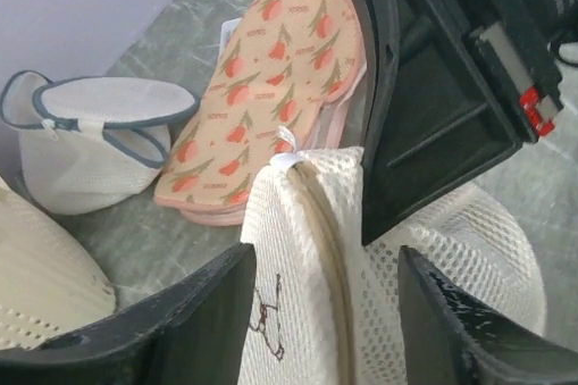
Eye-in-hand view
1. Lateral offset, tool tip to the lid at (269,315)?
0.026 metres left, more or less.
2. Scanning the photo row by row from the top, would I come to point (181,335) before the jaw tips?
No.
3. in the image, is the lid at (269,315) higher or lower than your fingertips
In the image, the lid at (269,315) appears lower than the fingertips.
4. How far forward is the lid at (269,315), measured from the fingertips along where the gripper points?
The lid at (269,315): 0.010 metres.
